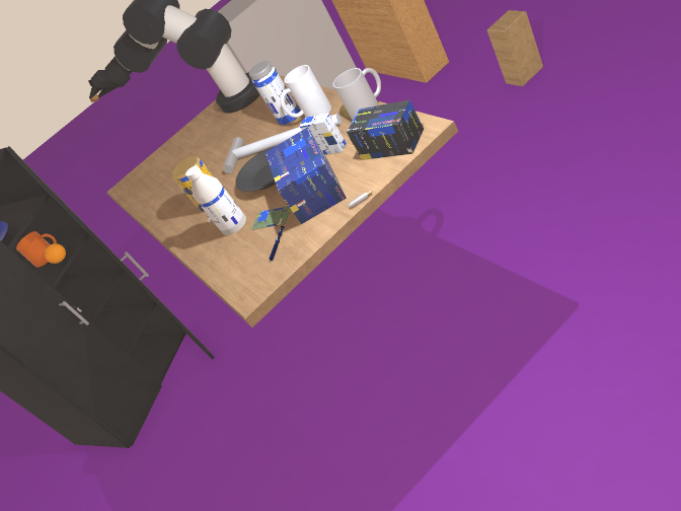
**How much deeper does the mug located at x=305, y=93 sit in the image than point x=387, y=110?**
Around 0.7 feet deeper.

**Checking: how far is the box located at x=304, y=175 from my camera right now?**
Close to 4.2 feet.

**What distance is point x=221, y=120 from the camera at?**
Estimated at 6.1 feet.

